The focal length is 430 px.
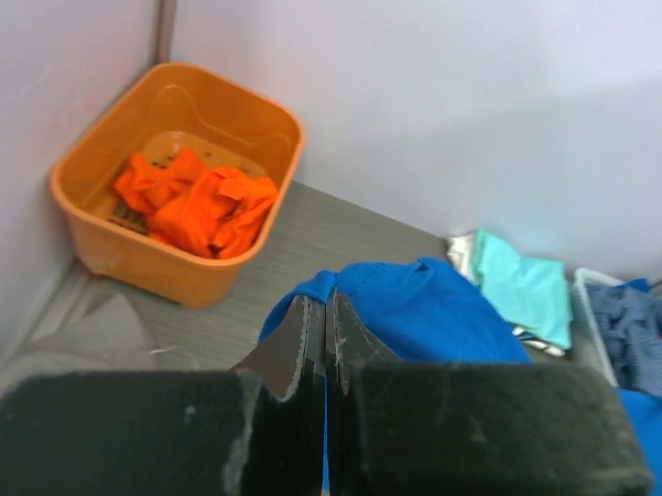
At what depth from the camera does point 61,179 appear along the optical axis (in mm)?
532

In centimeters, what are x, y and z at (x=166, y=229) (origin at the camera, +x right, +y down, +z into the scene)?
(-23.1, -2.6, 60.9)

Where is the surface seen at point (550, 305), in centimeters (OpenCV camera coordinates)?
(47.6, 12.4, 93.0)

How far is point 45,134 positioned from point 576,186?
88.4cm

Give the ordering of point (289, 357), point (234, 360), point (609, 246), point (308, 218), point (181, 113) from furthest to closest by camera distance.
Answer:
1. point (609, 246)
2. point (308, 218)
3. point (181, 113)
4. point (234, 360)
5. point (289, 357)

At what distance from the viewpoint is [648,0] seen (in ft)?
1.95

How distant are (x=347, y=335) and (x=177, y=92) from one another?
77.8cm

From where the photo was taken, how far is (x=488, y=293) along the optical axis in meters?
0.88

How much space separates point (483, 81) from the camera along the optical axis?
710 millimetres

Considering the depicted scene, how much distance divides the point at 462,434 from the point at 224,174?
2.108 feet

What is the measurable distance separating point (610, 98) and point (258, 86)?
597mm

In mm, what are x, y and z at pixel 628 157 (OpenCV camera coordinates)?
(547, -166, 781)

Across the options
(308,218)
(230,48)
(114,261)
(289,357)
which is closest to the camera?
(289,357)

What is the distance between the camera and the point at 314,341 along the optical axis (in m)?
0.10

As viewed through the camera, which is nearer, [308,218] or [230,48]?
[230,48]

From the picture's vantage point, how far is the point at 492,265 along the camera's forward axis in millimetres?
926

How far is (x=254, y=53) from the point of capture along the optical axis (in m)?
0.72

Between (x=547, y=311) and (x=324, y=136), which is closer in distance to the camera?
(x=324, y=136)

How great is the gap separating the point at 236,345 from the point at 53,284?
0.916ft

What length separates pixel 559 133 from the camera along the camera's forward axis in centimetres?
76.3

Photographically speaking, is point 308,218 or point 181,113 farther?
point 308,218

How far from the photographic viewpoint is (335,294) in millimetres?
133

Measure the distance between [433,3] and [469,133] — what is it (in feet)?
0.79
